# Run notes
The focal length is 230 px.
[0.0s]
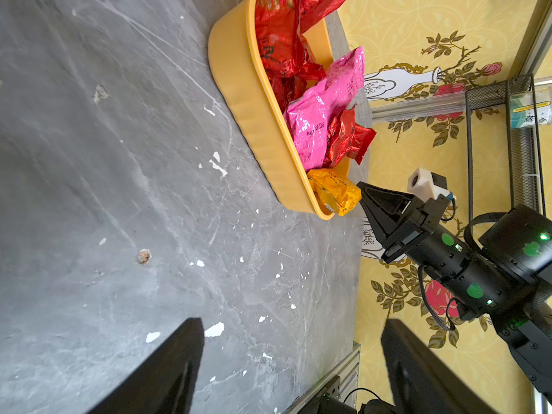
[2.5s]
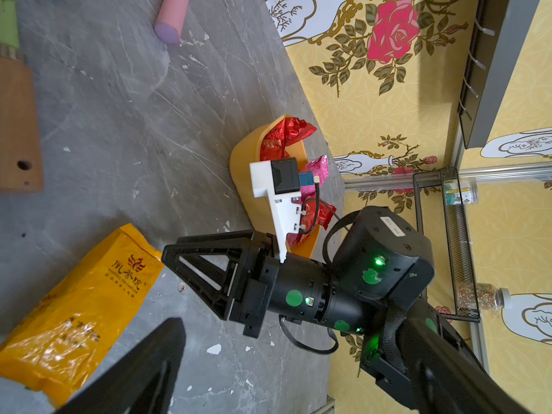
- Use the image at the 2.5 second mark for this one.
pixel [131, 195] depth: 23.5 cm
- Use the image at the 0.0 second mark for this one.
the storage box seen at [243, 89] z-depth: 20.1 cm
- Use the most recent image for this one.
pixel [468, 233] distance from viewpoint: 69.0 cm
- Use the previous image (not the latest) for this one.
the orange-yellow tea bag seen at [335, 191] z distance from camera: 26.2 cm
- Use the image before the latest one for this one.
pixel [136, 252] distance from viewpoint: 17.2 cm
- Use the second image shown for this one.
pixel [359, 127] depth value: 74.0 cm
